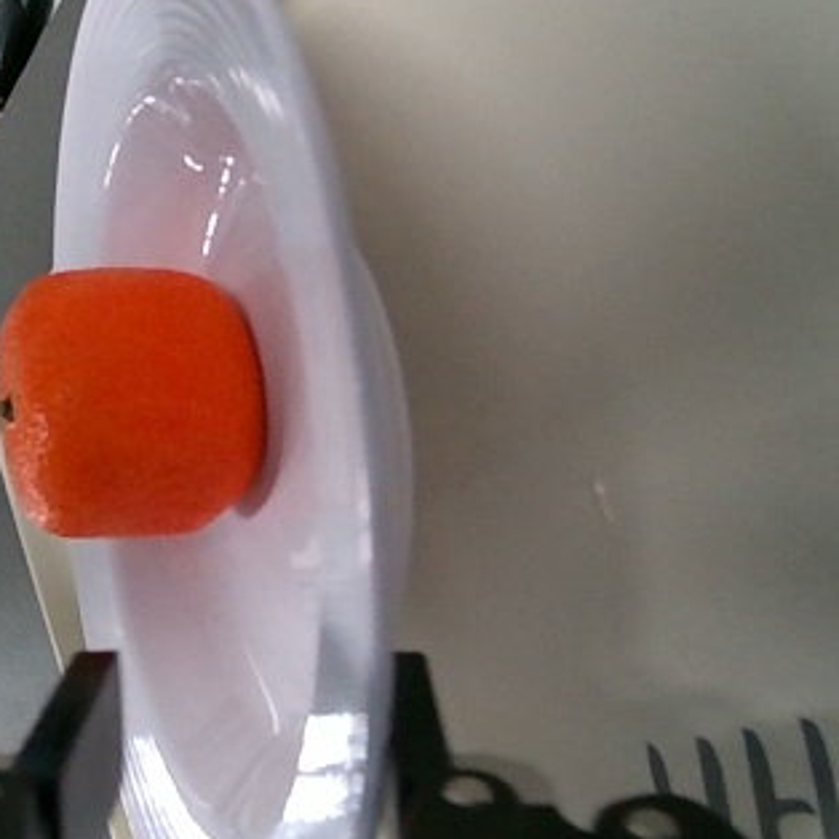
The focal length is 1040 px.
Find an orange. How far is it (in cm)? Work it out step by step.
Location: (132, 388)
Edge pixels: (129, 268), (129, 535)
Size in pixels = 535 - 268 = 267 px
Actual size ≈ 5.5 cm
Distance from the camera = focal length × actual size / size in pixels = 1040 × 5.5 / 267 = 21.4 cm
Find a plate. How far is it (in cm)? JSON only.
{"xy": [244, 623], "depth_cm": 23.7}
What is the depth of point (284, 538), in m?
0.220
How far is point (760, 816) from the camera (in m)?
0.176
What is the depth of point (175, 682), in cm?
24.7
